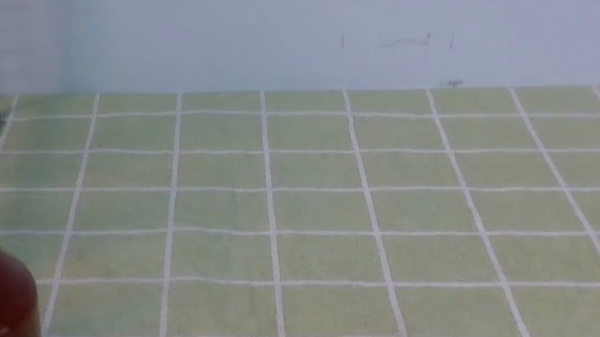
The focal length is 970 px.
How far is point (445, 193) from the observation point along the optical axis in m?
0.507

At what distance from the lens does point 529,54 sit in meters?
0.614

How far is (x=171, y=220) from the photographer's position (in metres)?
0.472

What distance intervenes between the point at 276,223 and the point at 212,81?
15.8 cm

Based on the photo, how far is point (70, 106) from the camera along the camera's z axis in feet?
1.900

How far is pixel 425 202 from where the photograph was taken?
0.497 meters

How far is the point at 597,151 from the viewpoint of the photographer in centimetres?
55.2

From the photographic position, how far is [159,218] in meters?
0.472

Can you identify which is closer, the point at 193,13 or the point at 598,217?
the point at 598,217

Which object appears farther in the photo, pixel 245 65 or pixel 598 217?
pixel 245 65

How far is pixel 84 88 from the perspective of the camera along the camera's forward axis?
1.963 feet

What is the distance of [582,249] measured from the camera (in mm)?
467

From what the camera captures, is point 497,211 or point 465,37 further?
point 465,37

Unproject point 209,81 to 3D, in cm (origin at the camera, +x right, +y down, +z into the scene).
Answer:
(-5.6, -5.3, 60.3)

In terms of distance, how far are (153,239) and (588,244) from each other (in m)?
0.202

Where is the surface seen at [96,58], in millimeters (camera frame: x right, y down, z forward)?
(-123, -67, 589)

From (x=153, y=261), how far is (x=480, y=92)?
263mm

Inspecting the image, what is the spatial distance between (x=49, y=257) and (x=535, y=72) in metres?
0.328

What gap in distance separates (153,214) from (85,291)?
0.071 metres

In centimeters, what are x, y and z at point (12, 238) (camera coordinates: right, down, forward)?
(-13.7, 3.2, 45.2)

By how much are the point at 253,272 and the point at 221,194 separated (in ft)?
0.232
